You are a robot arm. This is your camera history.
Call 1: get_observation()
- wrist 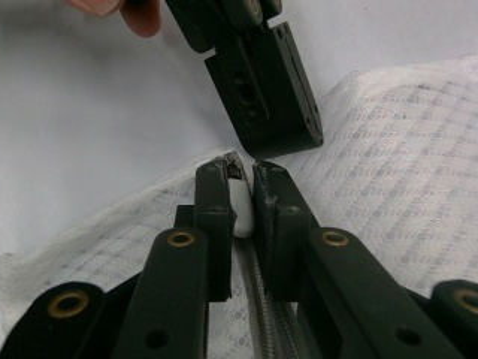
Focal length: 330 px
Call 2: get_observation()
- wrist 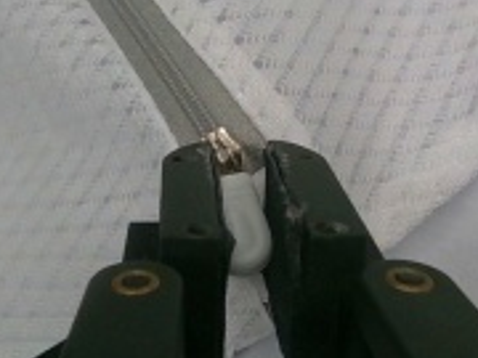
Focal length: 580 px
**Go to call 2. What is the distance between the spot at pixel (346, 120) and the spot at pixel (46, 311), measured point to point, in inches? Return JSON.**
{"value_in": 3.2}

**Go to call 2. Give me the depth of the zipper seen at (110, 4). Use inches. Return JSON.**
{"value_in": 6.7}

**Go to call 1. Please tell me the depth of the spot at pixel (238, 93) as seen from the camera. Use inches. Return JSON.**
{"value_in": 3.7}

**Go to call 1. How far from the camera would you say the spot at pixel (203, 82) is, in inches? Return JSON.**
{"value_in": 5.5}

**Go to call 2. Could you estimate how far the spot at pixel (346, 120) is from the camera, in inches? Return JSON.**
{"value_in": 5.3}

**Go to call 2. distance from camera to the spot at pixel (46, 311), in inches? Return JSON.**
{"value_in": 4.9}

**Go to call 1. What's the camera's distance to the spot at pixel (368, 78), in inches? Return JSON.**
{"value_in": 4.1}

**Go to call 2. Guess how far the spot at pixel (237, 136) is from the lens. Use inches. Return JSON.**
{"value_in": 5.0}

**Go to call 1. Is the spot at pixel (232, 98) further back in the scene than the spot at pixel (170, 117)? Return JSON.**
{"value": false}

